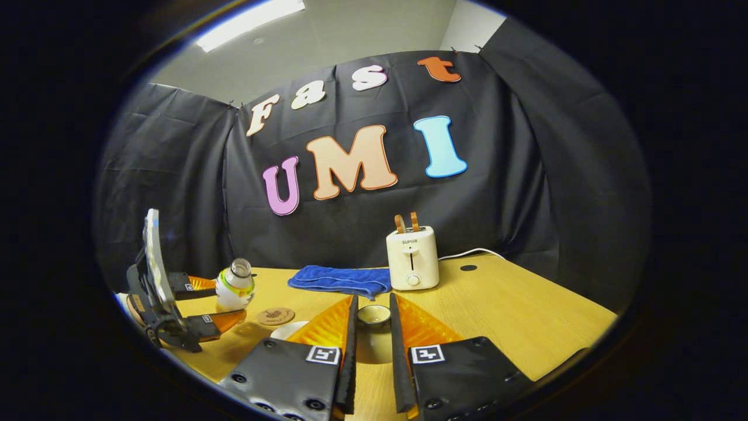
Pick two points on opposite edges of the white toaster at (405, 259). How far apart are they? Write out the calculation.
Physical size ≈ 12.0 cm
Edge pixels: (388, 261), (436, 256)
Size in the image = √((436 - 388)² + (261 - 256)²) = 48 px
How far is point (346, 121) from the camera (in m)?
0.826
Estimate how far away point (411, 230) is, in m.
0.578
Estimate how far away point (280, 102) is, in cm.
99.7
